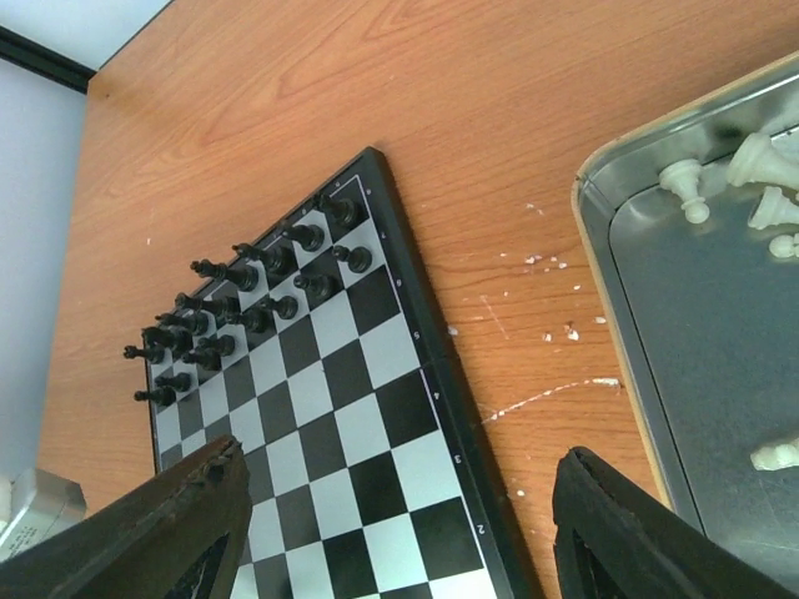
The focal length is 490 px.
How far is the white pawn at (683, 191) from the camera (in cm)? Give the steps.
True size ≈ 2.4 cm
Edge pixels: (677, 161), (689, 221)
Size in pixels = √((689 − 677)² + (221 − 161)²) = 61 px
Distance from the camera = focal length × true size / size in pixels = 490 × 2.4 / 61 = 19.3 cm
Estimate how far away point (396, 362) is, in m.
0.259
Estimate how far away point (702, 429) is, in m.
0.184
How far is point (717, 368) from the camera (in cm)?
18.4
